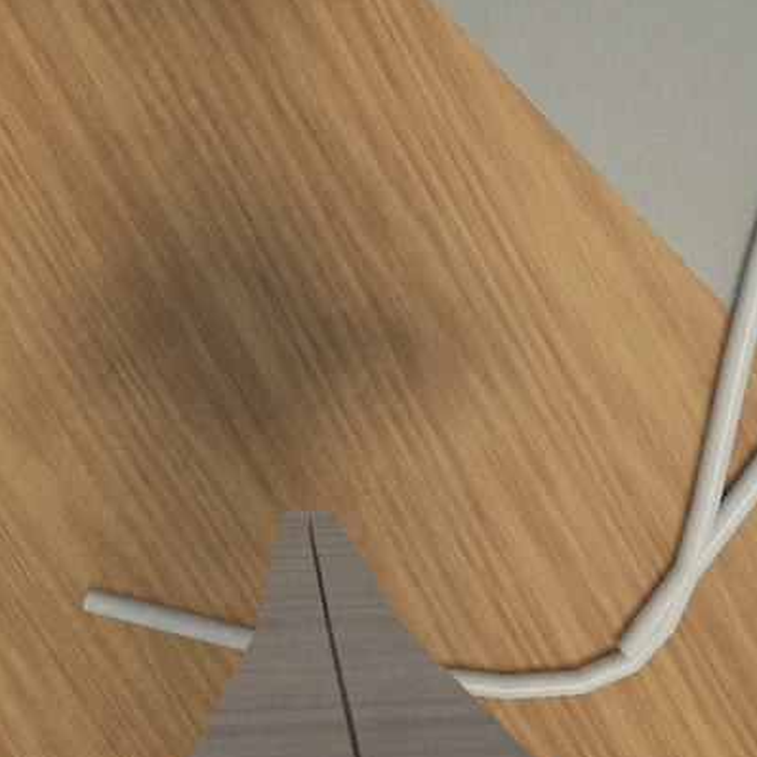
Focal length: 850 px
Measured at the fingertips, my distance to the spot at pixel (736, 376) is 0.12 metres.
